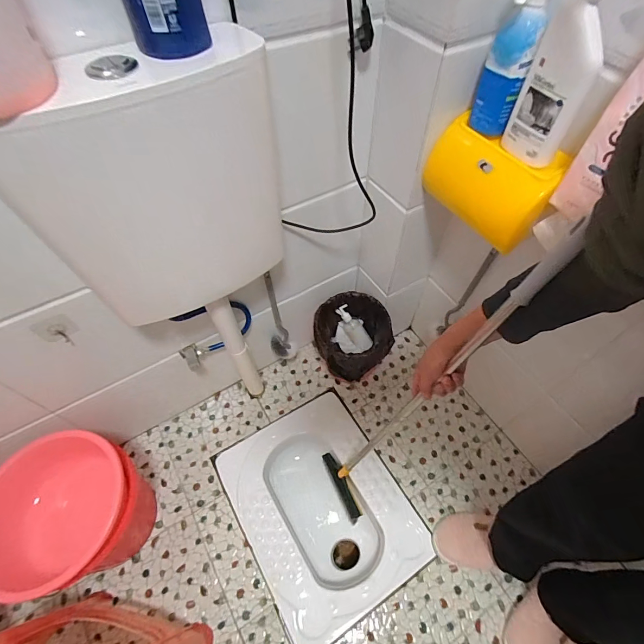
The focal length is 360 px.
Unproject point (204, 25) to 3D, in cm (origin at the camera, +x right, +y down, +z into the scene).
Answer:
(-13.8, -35.1, 44.9)

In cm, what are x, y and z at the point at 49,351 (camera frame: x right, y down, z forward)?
(-53.2, 5.9, 73.3)

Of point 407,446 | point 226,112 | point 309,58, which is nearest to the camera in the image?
point 226,112

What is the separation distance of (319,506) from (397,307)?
2.253 feet

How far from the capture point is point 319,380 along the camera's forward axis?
3.992 ft

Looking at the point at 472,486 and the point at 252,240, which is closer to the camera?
the point at 252,240

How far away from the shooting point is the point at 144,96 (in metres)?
0.415

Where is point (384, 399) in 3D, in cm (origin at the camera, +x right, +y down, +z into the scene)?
(20.7, 25.4, 116.7)

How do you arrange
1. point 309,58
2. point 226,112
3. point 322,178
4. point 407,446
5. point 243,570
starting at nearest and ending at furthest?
point 226,112
point 309,58
point 322,178
point 243,570
point 407,446

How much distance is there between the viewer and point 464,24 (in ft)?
1.828

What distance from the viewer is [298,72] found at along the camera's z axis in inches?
25.26

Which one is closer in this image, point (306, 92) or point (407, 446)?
point (306, 92)

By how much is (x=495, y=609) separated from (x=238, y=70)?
3.983ft

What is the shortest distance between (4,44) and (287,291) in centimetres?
72.5

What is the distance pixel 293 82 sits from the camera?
65.1cm

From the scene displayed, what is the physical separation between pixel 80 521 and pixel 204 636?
1.277 feet

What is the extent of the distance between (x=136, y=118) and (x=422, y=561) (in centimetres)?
110.8

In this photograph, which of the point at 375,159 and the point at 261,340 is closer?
the point at 375,159

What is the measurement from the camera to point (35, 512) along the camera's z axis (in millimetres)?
804

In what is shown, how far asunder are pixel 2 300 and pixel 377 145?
0.778 meters

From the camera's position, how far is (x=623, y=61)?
0.503 m

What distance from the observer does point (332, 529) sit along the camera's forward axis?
1.131 m

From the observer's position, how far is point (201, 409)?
1160mm
